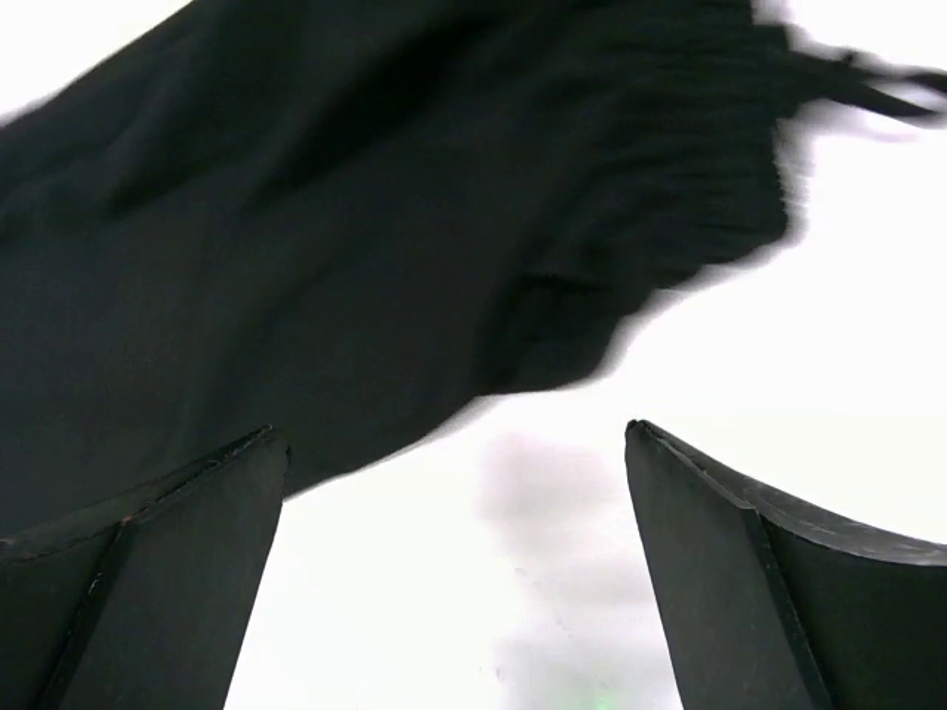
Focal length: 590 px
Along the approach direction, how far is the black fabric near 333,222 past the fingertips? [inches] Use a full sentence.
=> Counting only the direction the gripper points, the black fabric near 333,222 is ahead of the jaw tips by 4.8 inches.
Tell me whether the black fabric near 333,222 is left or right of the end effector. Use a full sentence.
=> To center on the black fabric near 333,222, the arm must translate left.
